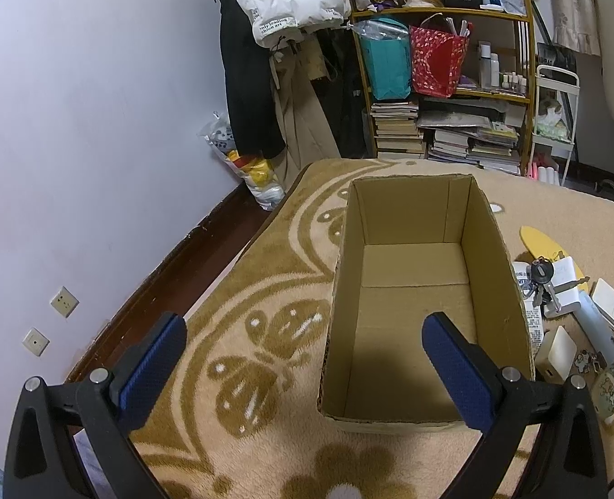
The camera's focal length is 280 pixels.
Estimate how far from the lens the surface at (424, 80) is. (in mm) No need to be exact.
774 mm
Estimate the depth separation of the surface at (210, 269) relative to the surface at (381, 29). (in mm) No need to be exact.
386 mm
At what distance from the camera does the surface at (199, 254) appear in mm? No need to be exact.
1161 mm
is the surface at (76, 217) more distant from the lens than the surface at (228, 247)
no
